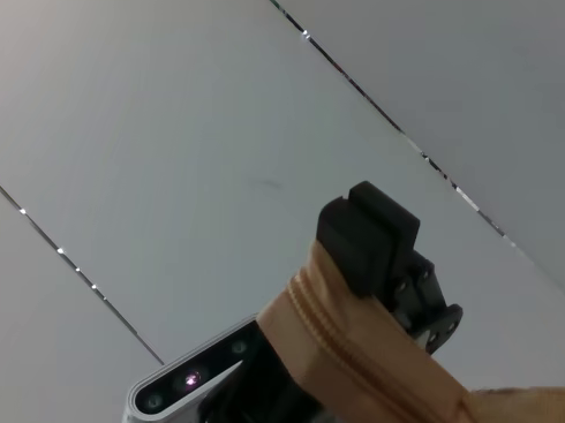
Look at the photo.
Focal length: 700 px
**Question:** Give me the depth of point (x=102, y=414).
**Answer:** Approx. 764 mm.

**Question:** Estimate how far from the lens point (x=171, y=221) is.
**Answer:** Approx. 811 mm.

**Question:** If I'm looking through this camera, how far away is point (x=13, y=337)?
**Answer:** Approx. 769 mm.

